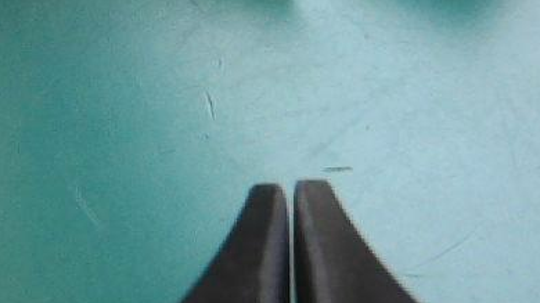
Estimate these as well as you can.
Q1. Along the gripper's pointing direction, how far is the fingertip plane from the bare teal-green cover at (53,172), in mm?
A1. 111mm

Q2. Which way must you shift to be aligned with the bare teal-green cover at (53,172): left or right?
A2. Left

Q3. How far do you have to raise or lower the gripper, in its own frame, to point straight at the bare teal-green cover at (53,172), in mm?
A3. Down 53mm

